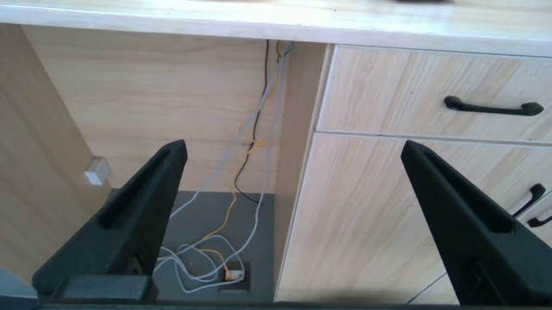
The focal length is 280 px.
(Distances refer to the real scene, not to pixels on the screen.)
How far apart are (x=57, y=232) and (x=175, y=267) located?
408 mm

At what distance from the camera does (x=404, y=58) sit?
28.6cm

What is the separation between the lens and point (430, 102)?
327 mm

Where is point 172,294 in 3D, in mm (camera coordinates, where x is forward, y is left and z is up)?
(1030, 376, -470)

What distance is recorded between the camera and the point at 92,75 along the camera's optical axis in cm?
88.9

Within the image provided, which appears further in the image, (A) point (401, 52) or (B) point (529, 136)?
(B) point (529, 136)

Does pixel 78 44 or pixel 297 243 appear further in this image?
pixel 78 44

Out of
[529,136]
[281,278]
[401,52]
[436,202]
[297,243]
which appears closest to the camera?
[436,202]

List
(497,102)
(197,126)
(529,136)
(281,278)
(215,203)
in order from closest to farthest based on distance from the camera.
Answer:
(497,102) < (529,136) < (281,278) < (197,126) < (215,203)

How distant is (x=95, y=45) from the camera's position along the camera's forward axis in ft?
2.688

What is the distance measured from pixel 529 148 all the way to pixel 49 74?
46.66 inches

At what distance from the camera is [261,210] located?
4.088 feet

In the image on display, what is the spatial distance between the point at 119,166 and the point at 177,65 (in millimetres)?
576

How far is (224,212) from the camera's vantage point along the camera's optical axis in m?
1.232

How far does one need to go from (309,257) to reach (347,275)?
15.4 cm

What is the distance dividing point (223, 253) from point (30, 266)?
1.952 feet

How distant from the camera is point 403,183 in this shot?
0.445 m

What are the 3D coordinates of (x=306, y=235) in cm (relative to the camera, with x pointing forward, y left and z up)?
(57.2, -5.7, -14.5)

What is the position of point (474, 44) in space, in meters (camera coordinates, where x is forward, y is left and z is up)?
(0.275, -0.187, 0.113)

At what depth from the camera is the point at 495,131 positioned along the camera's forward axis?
0.363 meters

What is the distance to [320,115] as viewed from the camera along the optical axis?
0.342 metres

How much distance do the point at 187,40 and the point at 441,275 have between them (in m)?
0.925
